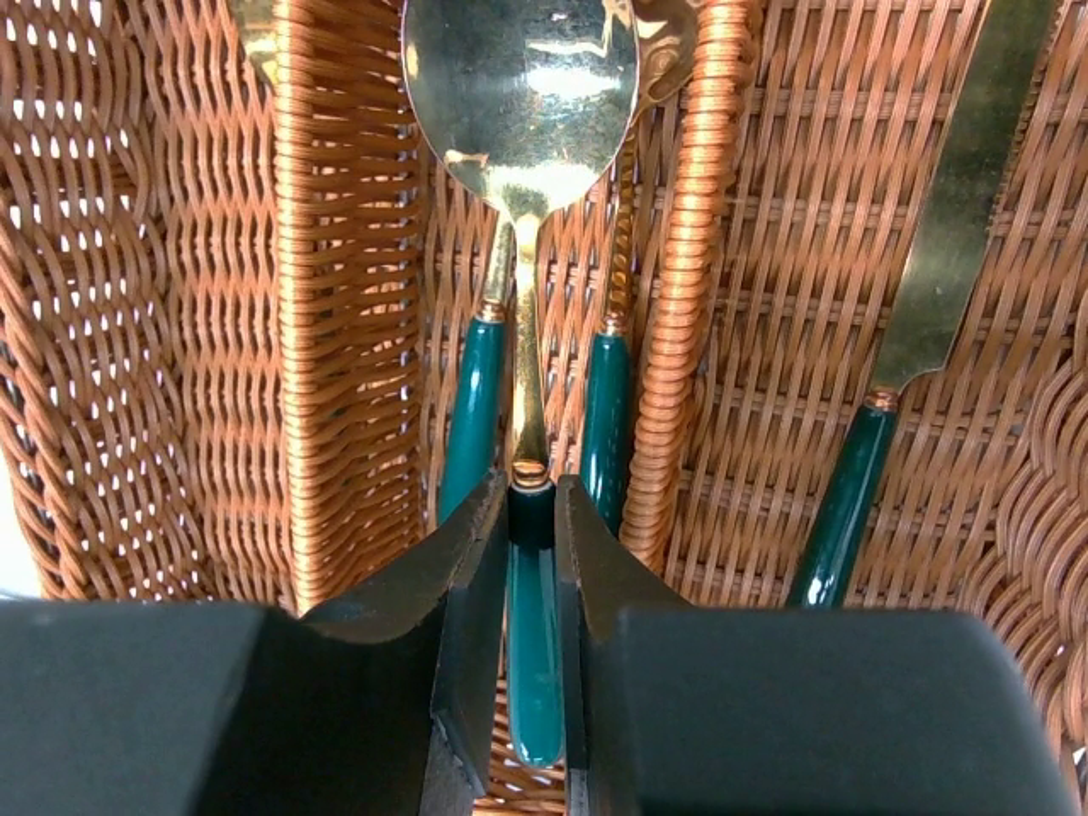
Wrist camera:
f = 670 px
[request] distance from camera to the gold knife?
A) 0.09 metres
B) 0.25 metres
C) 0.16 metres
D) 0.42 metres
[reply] C
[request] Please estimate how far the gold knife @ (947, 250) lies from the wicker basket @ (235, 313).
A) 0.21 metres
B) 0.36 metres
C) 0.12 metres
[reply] A
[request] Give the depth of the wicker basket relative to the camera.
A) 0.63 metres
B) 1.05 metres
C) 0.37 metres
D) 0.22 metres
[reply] D
